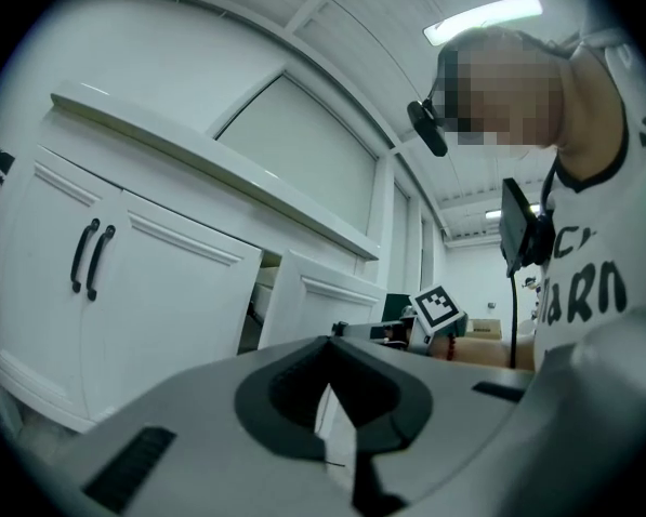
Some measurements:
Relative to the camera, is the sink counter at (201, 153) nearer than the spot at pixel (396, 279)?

yes

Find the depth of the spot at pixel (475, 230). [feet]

10.1 feet

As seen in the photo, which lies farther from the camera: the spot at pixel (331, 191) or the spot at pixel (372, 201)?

the spot at pixel (372, 201)

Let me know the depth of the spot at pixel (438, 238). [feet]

10.3 feet

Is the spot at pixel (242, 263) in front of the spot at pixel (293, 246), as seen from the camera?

yes

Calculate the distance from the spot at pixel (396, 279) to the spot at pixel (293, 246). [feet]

6.5 feet

